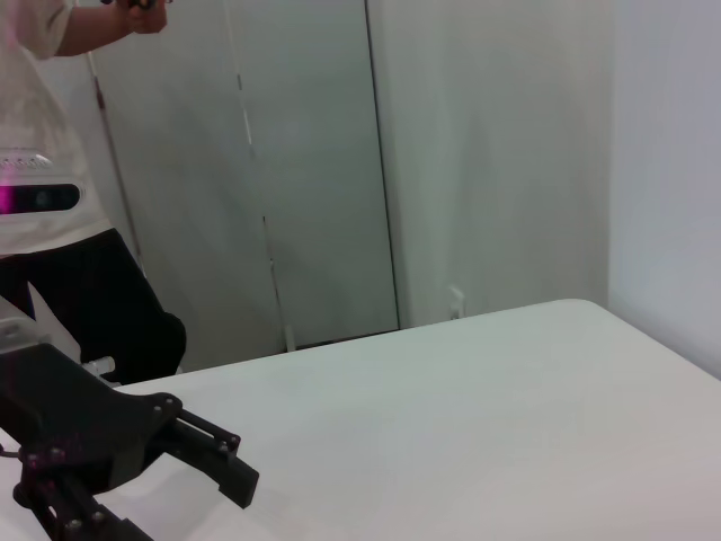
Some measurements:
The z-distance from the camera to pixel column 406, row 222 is 1.85 meters.
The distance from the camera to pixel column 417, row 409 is 0.60 meters.
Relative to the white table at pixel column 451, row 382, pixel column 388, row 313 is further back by 1.51 meters.
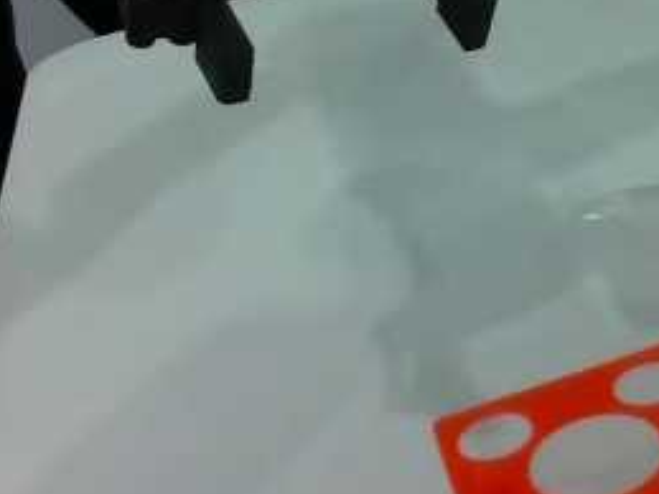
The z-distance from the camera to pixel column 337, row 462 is 0.46 meters.
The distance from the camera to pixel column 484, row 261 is 0.53 meters.
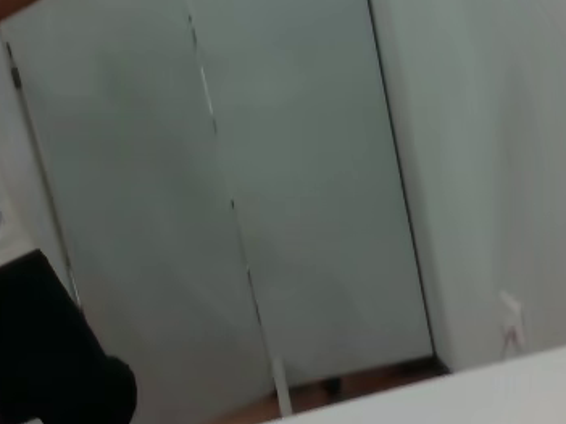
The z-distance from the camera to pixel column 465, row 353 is 1.90 meters.
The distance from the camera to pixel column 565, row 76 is 1.16 meters.
